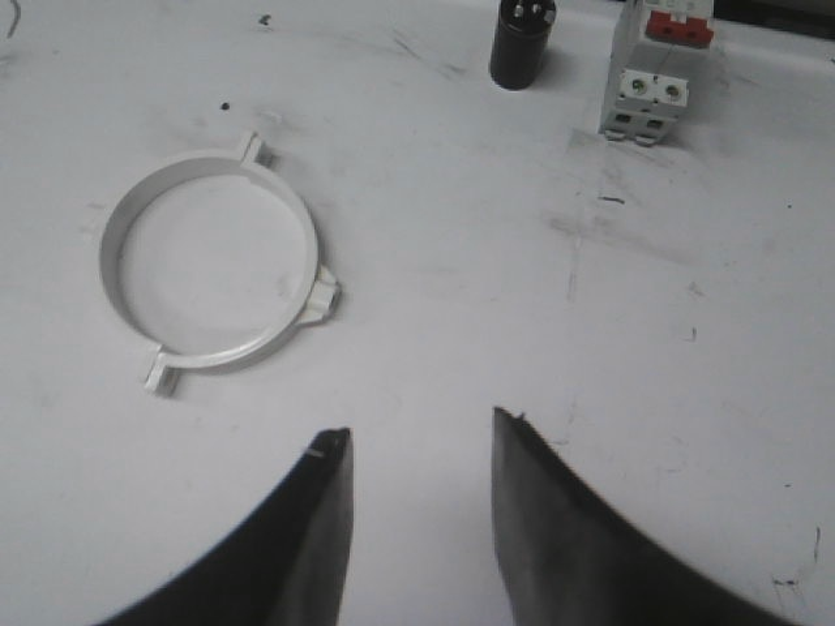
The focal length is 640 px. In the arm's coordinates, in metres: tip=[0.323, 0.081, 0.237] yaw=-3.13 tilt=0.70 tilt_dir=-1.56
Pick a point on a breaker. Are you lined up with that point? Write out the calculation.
Breaker: at (662, 35)
Going straight down, the gripper lands at: (428, 510)
Error right in the image ≈ 0.120 m
Error up in the image ≈ 0.218 m
Image right, in the arm's axes = (cos(yaw), sin(yaw)) = (cos(-3.13), sin(-3.13)) = (-1.000, -0.012)
Image up, in the arm's axes = (-sin(yaw), cos(yaw)) = (0.012, -1.000)
Move = error right × image right + error up × image up = 0.120 × (-1.000, -0.012) + 0.218 × (0.012, -1.000) = (-0.117, -0.219) m
Target = tip + move = (0.323, 0.081) + (-0.117, -0.219) = (0.206, -0.138) m
Length of the move = √((-0.117)² + (-0.219)²) = 0.248 m
Lined up (within 0.02 m)? 0.248 ≥ 0.02, so no
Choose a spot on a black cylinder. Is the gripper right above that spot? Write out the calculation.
Black cylinder: at (529, 39)
Going straight down, the gripper lands at: (428, 510)
Error right in the image ≈ 0.060 m
Error up in the image ≈ 0.238 m
Image right, in the arm's axes = (cos(yaw), sin(yaw)) = (cos(-3.13), sin(-3.13)) = (-1.000, -0.012)
Image up, in the arm's axes = (-sin(yaw), cos(yaw)) = (0.012, -1.000)
Move = error right × image right + error up × image up = 0.060 × (-1.000, -0.012) + 0.238 × (0.012, -1.000) = (-0.057, -0.239) m
Target = tip + move = (0.323, 0.081) + (-0.057, -0.239) = (0.266, -0.158) m
Length of the move = √((-0.057)² + (-0.239)²) = 0.246 m
Lined up (within 0.02 m)? 0.246 ≥ 0.02, so no
